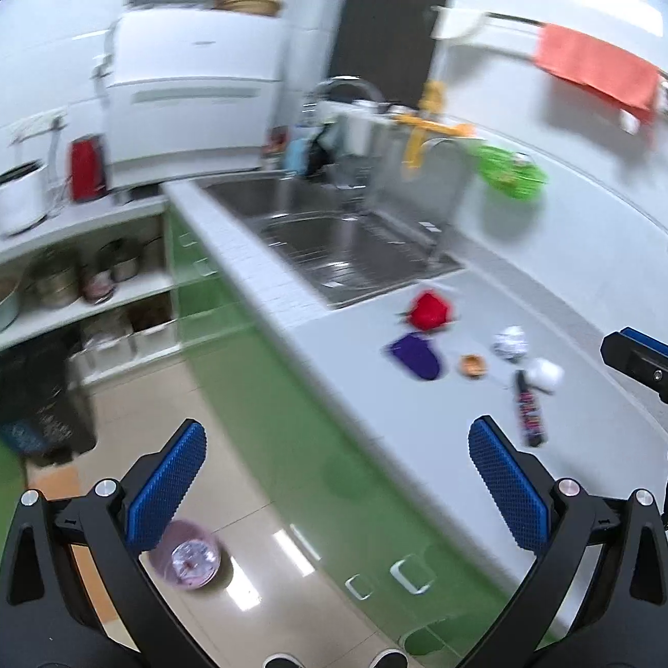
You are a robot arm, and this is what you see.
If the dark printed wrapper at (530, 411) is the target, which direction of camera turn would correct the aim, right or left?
right
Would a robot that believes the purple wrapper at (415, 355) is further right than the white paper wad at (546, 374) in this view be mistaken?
yes
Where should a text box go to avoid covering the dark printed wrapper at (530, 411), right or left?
left
